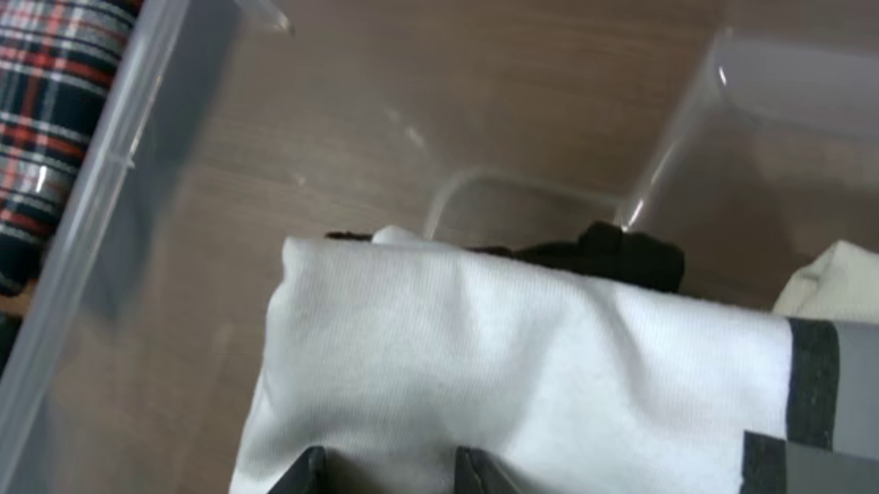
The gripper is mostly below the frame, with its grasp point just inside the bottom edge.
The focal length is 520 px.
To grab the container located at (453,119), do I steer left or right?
For alignment with the container located at (453,119), the direction of travel is right.

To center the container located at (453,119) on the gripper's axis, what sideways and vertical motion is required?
The alignment correction needed for the container located at (453,119) in the gripper's own frame is 1.9 centimeters to the right and 4.4 centimeters up.

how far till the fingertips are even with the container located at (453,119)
The approach-axis offset between the TCP and the container located at (453,119) is 15.4 centimeters.

